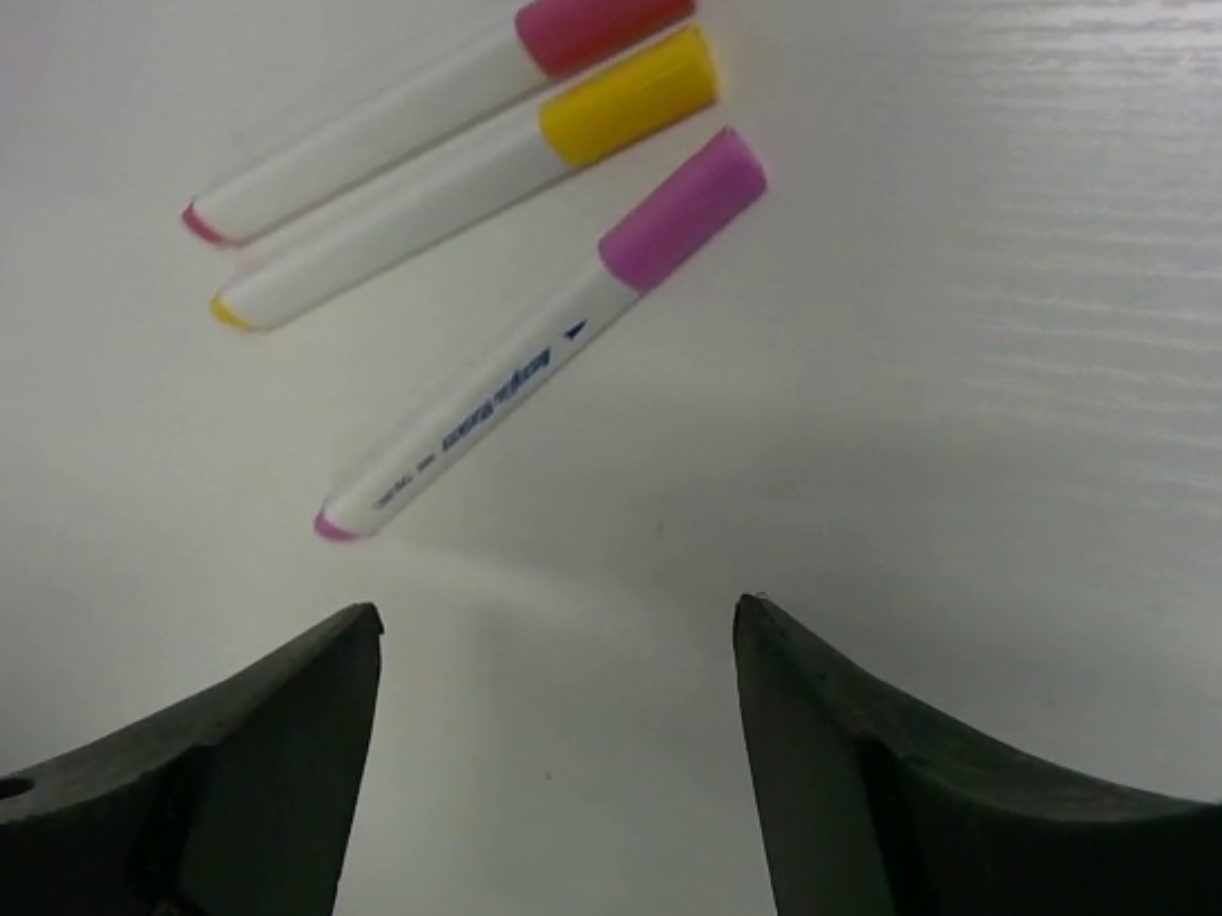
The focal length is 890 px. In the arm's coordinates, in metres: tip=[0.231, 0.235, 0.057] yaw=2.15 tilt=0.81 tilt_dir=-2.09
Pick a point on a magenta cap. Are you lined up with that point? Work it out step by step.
Magenta cap: at (709, 191)
Spot straight below the gripper: (629, 579)
Offset right in the image: about 0.020 m
Offset up in the image: about 0.072 m
Image right, in the arm's axes = (cos(yaw), sin(yaw)) = (cos(2.15), sin(2.15)) = (-0.547, 0.837)
Image up, in the arm's axes = (-sin(yaw), cos(yaw)) = (-0.837, -0.547)
Move = offset right * image right + offset up * image up = 0.020 * (-0.547, 0.837) + 0.072 * (-0.837, -0.547) = (-0.071, -0.023) m
Goal = tip + move = (0.231, 0.235) + (-0.071, -0.023) = (0.160, 0.212) m
Distance to move = sqrt((-0.071)^2 + (-0.023)^2) = 0.075 m
Lined up (within 0.02 m)? 0.075 >= 0.02, so no
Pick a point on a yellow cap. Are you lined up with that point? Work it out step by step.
Yellow cap: at (664, 83)
Spot straight below the gripper: (629, 579)
Offset right in the image: about 0.012 m
Offset up in the image: about 0.089 m
Image right, in the arm's axes = (cos(yaw), sin(yaw)) = (cos(2.15), sin(2.15)) = (-0.547, 0.837)
Image up, in the arm's axes = (-sin(yaw), cos(yaw)) = (-0.837, -0.547)
Move = offset right * image right + offset up * image up = 0.012 * (-0.547, 0.837) + 0.089 * (-0.837, -0.547) = (-0.081, -0.039) m
Goal = tip + move = (0.231, 0.235) + (-0.081, -0.039) = (0.150, 0.196) m
Distance to move = sqrt((-0.081)^2 + (-0.039)^2) = 0.090 m
Lined up (within 0.02 m)? 0.090 >= 0.02, so no
